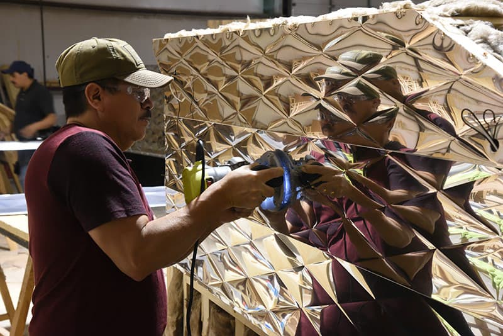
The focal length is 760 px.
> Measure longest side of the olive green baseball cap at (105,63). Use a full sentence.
The estimated length of the olive green baseball cap at (105,63) is 0.26m.
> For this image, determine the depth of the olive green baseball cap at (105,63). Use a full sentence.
The distance between the lens and the olive green baseball cap at (105,63) is 1.69m.
